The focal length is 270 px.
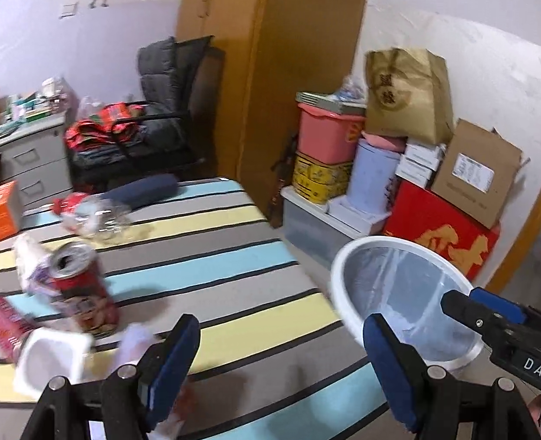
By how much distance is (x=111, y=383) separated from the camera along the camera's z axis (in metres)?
0.059

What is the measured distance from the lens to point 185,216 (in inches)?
15.57

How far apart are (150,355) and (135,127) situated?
2.986ft

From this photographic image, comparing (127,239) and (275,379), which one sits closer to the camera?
(275,379)

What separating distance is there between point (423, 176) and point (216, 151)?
77.9 cm

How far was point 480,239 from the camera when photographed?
25.62 inches

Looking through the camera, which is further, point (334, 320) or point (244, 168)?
point (244, 168)

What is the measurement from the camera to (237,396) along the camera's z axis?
18.1 centimetres

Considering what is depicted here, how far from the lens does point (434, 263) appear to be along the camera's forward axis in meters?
0.372

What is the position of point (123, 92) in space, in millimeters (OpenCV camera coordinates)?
(-806, -724, 1194)

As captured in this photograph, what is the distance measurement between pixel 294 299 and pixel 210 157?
90.8 cm

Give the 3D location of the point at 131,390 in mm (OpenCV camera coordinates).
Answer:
(-42, 49, 59)

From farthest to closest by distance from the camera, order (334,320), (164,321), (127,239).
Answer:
(127,239) > (334,320) > (164,321)

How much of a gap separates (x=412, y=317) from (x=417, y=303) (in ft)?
0.098

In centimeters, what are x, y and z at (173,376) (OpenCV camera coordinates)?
(-3.4, 5.2, 7.5)

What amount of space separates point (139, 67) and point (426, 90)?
107.4 centimetres

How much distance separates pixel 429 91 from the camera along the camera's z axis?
61.8 centimetres

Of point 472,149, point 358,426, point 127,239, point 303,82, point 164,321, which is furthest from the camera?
point 303,82

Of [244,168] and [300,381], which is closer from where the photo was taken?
[300,381]

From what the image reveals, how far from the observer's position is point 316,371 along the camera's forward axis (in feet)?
0.689

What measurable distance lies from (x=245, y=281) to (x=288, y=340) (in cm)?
8.8

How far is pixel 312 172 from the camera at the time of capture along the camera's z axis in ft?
3.362

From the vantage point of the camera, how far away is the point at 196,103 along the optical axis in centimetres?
108.2
